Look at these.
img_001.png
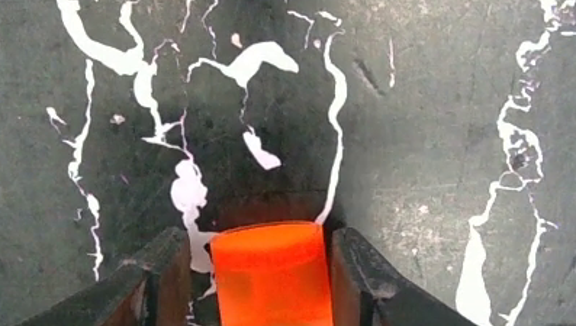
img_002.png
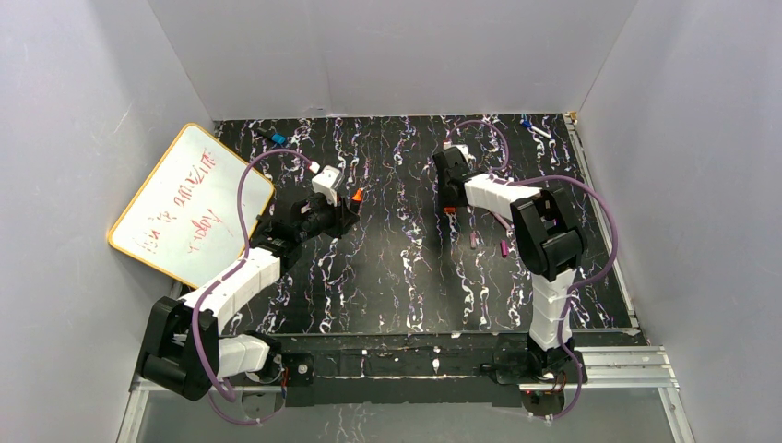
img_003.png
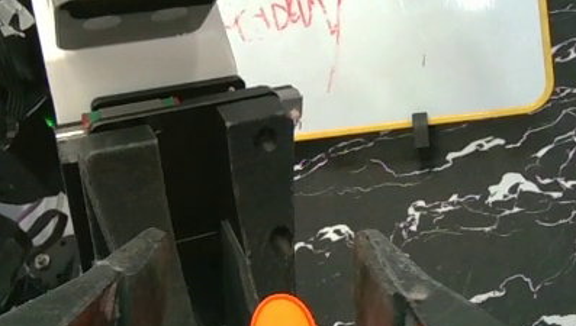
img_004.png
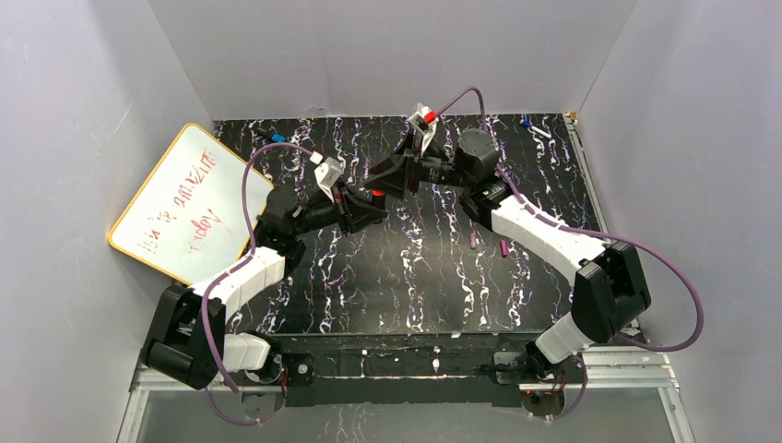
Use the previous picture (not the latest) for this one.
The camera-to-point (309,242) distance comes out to 54 centimeters.
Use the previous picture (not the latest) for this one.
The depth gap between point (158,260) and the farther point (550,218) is 35 centimeters.
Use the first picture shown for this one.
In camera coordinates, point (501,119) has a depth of 15 centimeters.
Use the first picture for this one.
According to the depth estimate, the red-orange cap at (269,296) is 14 centimeters from the camera.
